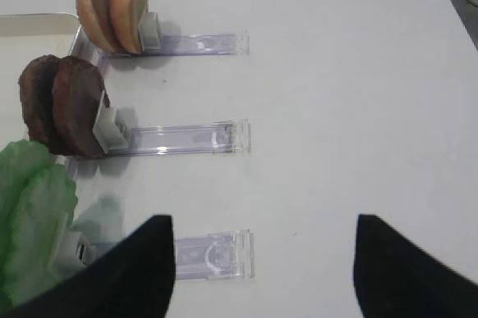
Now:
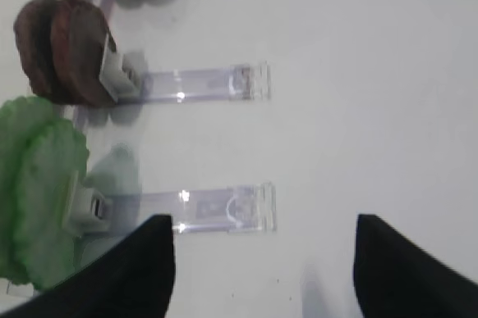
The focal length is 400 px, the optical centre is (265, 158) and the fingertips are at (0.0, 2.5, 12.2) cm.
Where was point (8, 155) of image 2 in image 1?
[7, 190]
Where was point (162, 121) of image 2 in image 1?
[148, 173]
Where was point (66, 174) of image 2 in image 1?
[56, 217]
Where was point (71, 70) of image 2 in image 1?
[68, 120]
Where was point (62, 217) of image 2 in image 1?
[47, 259]
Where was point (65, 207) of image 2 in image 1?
[51, 249]
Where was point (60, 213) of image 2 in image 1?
[46, 254]
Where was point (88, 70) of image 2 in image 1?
[83, 122]
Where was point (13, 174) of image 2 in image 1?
[10, 209]
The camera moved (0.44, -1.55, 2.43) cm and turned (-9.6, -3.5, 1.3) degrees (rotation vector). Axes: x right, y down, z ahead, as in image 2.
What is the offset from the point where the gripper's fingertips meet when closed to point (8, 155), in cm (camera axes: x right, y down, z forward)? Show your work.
In image 1: (7, 190)
Lens distortion: small
Without the rotation = (7, 190) rotated by (9.6, 3.5, -1.3) degrees = (40, 128)
Disparity in x = 40 - 8 = 32 px
Pixels from centre = 40 - 265 = -225 px
Depth = (focal length * move right - pixels from centre * move ahead) / disparity = (400 * 0.44 - (-225) * 2.43) / 32 = (176 - (-546.75)) / 32 = 722.75 / 32 = 22.6 cm
Right of the camera = (x - centre x) * depth / focal length = (8 - 265) * 22.6 / 400 = -14.5 cm
Down from the camera = (y - centre y) * depth / focal length = (155 - 158) * 22.6 / 400 = -0.2 cm
Offset = (right, down, depth) - fingertips = (-14.5, -0.2, 22.6) - (0.0, 2.5, 12.2) = (-14.5, -2.7, 10.4) cm
Between the fingers? no
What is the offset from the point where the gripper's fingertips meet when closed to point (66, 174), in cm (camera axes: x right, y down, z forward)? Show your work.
In image 1: (56, 217)
Lens distortion: small
Without the rotation = (56, 217) rotated by (9.6, 3.5, -1.3) degrees = (89, 153)
Disparity in x = 89 - 66 = 23 px
Pixels from centre = 89 - 265 = -176 px
Depth = (focal length * move right - pixels from centre * move ahead) / disparity = (400 * 0.44 - (-176) * 2.43) / 23 = (176 - (-427.68)) / 23 = 603.68 / 23 = 26.2 cm
Right of the camera ~ -12.9 cm
Down from the camera ~ 1.0 cm
Offset = (right, down, depth) - fingertips = (-12.9, 1.0, 26.2) - (0.0, 2.5, 12.2) = (-12.9, -1.5, 14.0) cm
Between the fingers? no
